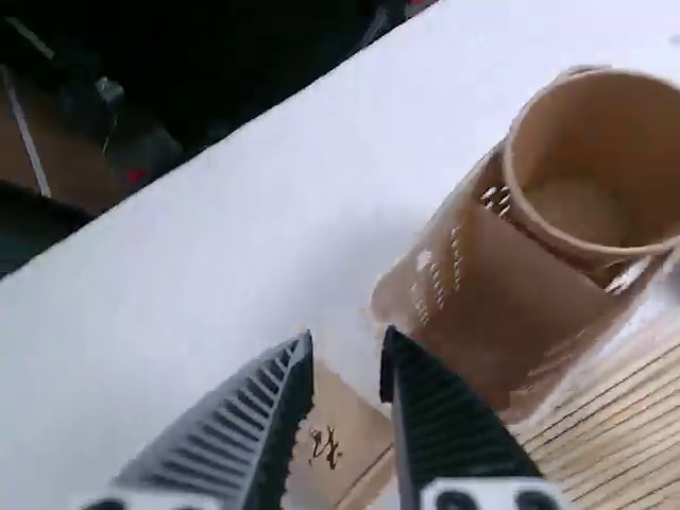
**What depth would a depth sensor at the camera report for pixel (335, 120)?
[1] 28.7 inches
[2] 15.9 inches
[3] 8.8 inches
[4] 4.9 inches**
2

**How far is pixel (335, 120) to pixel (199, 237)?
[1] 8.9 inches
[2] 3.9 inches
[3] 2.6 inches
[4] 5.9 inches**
4

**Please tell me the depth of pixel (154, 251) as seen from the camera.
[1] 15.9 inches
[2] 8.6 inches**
1

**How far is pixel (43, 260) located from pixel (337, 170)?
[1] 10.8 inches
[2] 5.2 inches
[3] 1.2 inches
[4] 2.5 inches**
1

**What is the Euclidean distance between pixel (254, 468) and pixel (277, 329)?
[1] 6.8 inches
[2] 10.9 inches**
2

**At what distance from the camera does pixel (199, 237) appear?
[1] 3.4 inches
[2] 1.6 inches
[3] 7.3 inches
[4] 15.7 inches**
4

